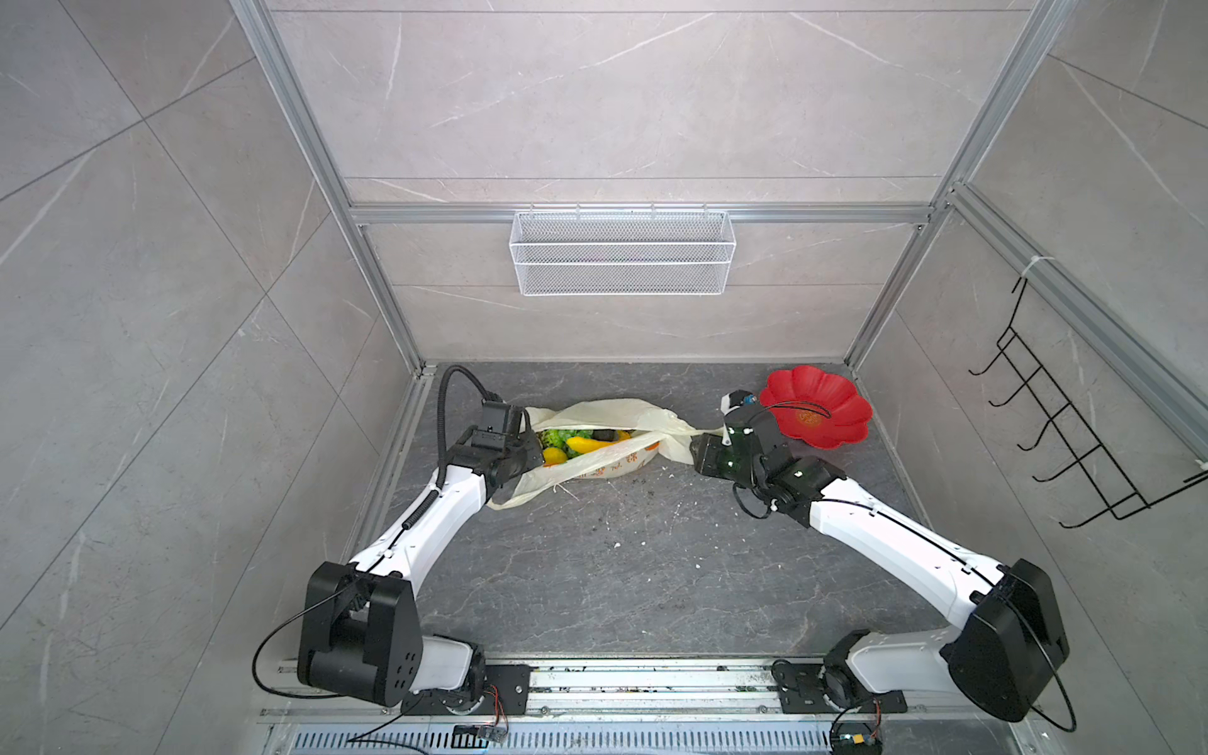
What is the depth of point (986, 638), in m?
0.409
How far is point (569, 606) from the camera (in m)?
0.836
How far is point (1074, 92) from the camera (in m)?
0.681
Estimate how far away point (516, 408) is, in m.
0.696
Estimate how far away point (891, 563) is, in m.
0.498
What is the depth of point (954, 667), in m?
0.455
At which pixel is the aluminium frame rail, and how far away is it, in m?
(293, 95), 0.766 m
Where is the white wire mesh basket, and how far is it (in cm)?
(548, 260), 95.5 cm
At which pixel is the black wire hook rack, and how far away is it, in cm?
(1052, 406), 72.2 cm
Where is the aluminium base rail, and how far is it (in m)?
(729, 707), 0.742 m
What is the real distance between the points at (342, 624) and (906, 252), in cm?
120.3
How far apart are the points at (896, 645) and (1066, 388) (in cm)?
47.9
